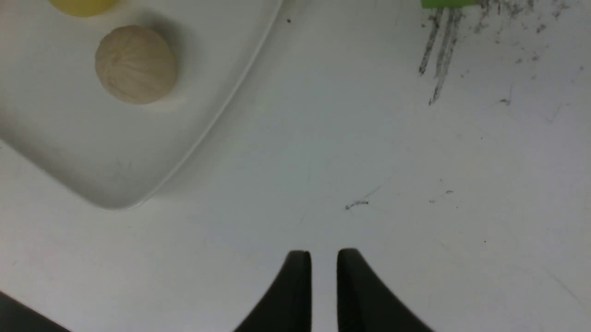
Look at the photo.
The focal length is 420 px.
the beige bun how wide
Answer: About 5.1 cm, judging by the image.
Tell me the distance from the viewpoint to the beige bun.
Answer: Somewhere near 27.2 cm.
